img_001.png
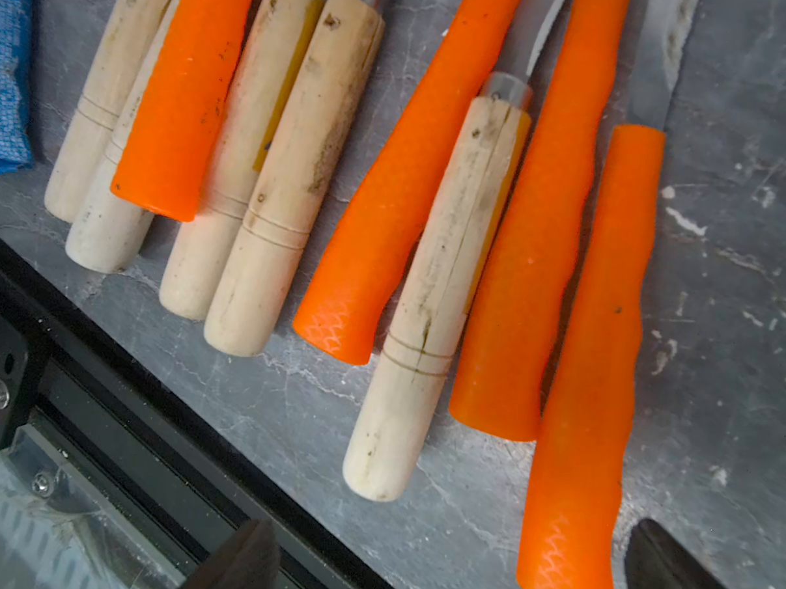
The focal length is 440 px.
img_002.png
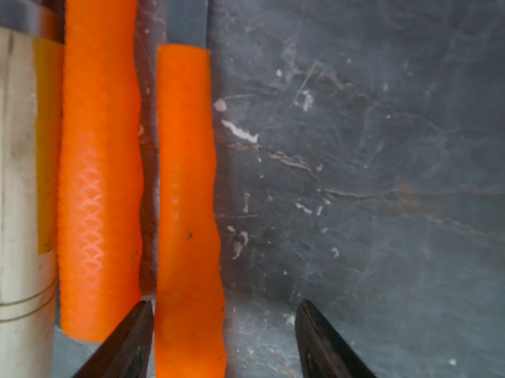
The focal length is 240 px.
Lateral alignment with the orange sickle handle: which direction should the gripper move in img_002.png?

left

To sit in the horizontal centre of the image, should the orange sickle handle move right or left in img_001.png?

left

